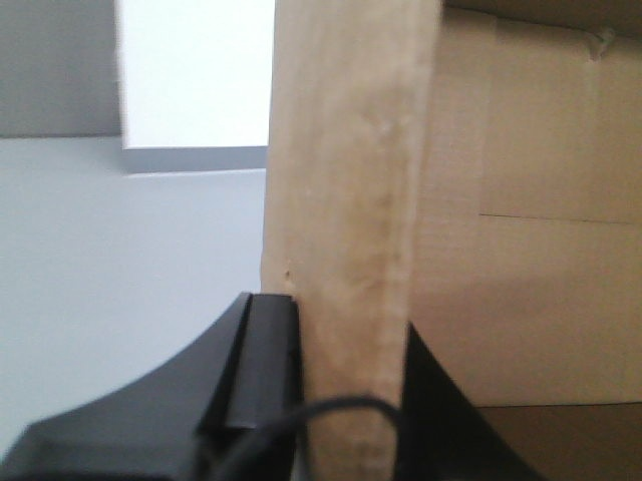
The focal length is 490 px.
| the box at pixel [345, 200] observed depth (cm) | 8.3 |
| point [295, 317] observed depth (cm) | 10.8 |
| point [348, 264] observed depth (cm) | 7.8 |
